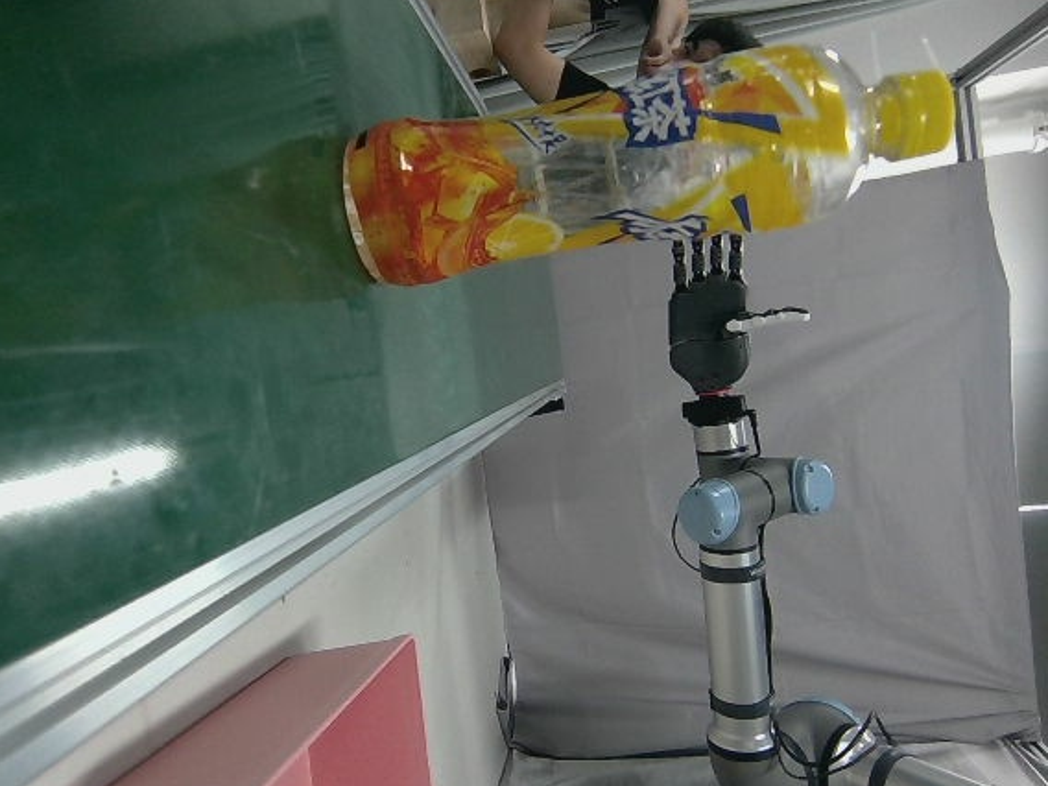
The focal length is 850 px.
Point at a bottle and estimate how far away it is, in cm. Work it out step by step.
Location: (746, 142)
Opposite edges: (351, 222), (953, 101)
Apparent size = √((953 − 351)² + (222 − 101)²) = 614 px
Actual size ≈ 22.5 cm
Depth = focal length × actual size / apparent size = 850 × 22.5 / 614 = 31.1 cm
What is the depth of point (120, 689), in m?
0.16
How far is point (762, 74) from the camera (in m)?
0.30
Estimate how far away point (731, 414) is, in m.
1.19
